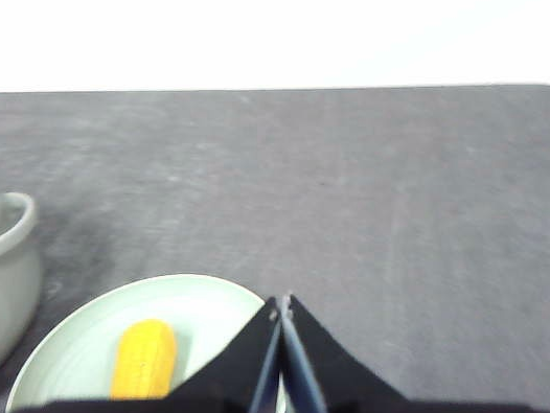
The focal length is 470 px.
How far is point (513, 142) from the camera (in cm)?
61.4
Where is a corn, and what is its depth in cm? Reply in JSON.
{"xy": [144, 358], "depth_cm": 33.4}
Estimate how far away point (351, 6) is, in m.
0.71
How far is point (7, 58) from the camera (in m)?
0.81
